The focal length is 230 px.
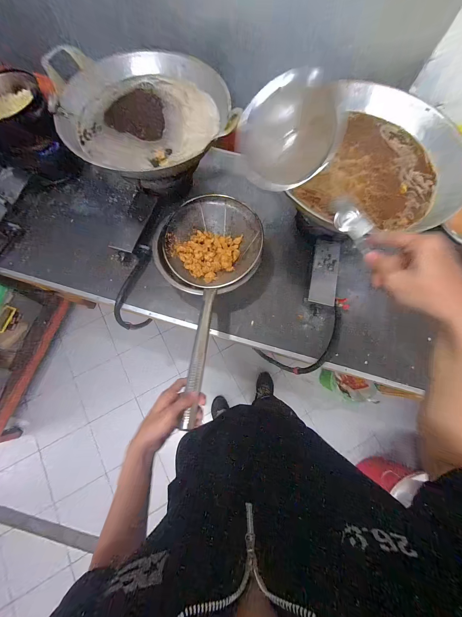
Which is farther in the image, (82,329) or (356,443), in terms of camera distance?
(82,329)

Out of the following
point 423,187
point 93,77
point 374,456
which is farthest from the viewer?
point 374,456

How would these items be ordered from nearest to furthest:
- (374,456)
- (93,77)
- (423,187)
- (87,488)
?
(423,187)
(93,77)
(374,456)
(87,488)

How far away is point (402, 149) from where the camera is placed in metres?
0.70

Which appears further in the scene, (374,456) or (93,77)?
(374,456)

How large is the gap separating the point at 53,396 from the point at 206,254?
1.43 meters

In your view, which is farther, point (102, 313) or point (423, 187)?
point (102, 313)

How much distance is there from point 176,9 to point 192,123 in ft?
1.33

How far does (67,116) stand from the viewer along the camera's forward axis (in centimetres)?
67.2

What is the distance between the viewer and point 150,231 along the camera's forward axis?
829 millimetres

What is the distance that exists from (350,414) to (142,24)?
1820 mm

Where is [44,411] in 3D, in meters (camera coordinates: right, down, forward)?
(-1.145, 0.628, 1.401)

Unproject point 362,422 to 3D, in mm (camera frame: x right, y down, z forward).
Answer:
(682, 591, 1186)

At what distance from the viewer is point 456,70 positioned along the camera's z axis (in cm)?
74.6

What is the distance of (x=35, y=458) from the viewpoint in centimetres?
135.7

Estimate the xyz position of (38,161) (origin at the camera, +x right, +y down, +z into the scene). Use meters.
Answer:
(-0.755, -0.575, 0.895)

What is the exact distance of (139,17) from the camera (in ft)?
2.41

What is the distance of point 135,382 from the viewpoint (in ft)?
5.12

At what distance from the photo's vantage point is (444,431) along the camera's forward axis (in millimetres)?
299

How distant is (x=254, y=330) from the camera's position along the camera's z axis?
0.80m

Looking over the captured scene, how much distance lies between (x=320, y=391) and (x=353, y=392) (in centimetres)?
17.4

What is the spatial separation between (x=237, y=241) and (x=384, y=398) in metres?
1.04

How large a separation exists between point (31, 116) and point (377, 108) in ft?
3.85
